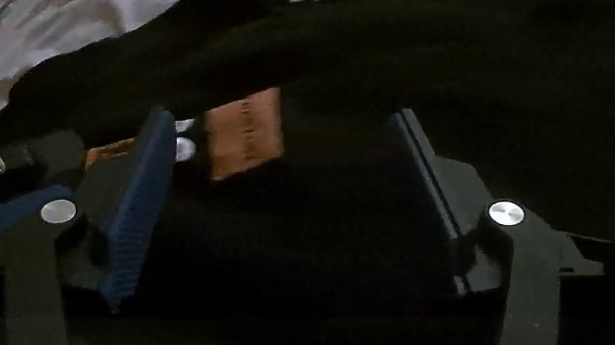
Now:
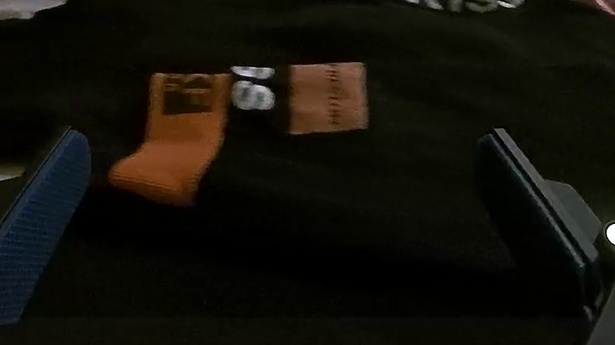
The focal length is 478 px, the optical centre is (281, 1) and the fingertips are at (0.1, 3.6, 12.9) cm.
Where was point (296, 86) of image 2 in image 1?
[212, 130]
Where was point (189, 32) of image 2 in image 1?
[122, 97]
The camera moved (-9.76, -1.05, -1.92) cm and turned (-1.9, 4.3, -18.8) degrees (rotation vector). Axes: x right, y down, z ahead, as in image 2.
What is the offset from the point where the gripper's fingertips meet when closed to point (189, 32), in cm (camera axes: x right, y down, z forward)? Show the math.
In image 1: (122, 97)
Lens distortion: too large to triangulate
Estimated depth ≈ 31.4 cm
Right of the camera = (x - centre x) * depth / focal length = (189 - 281) * 31.4 / 478 = -6.0 cm
Down from the camera = (y - centre y) * depth / focal length = (32 - 1) * 31.4 / 478 = 2.0 cm
Offset = (right, down, depth) - fingertips = (-6.0, 2.0, 31.4) - (0.1, 3.6, 12.9) = (-6.1, -1.6, 18.5) cm
Would the fingertips close on that exact spot? no
